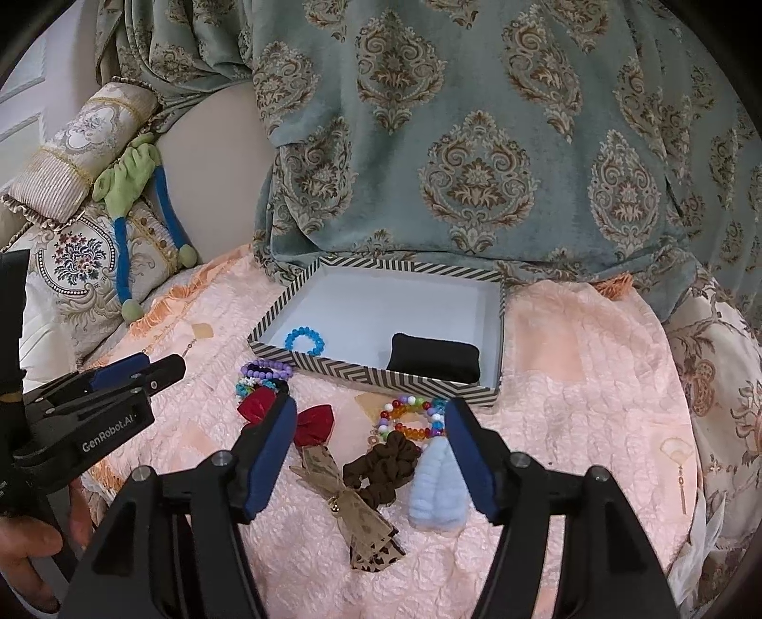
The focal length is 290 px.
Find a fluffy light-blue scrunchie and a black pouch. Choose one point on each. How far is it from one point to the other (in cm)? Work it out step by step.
Fluffy light-blue scrunchie: pixel (437, 488), depth: about 19.8 cm
Black pouch: pixel (443, 360), depth: about 31.7 cm
Offset in the image plane: about 9.4 cm
Depth offset = 31.7 - 19.8 = 11.9 cm
Straight-line distance = sqrt(offset in the image plane^2 + depth offset^2) = sqrt(9.4^2 + 11.9^2) = 15.2 cm
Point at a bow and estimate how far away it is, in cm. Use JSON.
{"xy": [363, 527], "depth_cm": 18.6}
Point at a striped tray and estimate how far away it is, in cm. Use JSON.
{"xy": [374, 377], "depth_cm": 32.2}
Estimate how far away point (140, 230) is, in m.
0.654
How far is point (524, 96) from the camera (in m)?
0.314
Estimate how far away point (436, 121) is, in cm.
41.8
